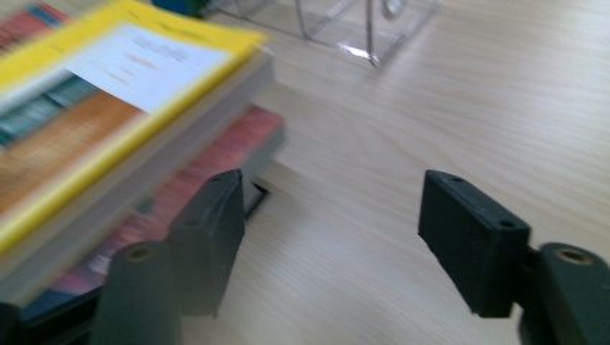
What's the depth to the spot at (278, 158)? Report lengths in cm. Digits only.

21.0

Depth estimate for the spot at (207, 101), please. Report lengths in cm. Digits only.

14.0

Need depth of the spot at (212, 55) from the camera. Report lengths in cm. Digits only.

15.2

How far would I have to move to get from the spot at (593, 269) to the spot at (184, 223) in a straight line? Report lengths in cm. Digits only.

8.3

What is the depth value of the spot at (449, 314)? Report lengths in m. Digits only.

0.147

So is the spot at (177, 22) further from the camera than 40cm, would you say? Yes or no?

no

